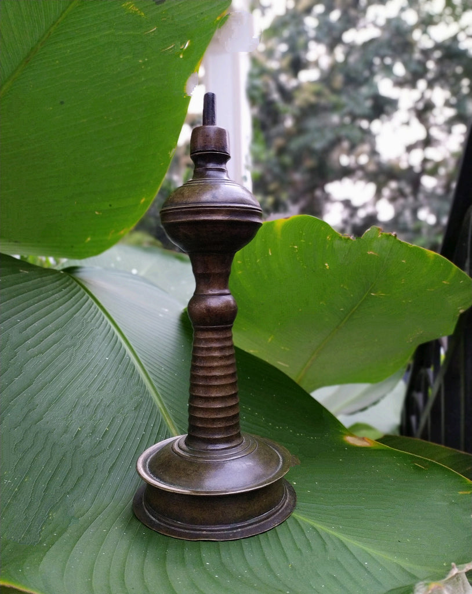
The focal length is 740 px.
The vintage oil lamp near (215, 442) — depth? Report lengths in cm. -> approx. 37.4 cm
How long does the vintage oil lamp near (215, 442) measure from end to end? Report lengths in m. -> approx. 0.223 m
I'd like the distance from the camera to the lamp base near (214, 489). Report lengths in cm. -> approx. 34.9 cm
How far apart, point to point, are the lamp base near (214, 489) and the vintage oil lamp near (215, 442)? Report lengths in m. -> approx. 0.031 m
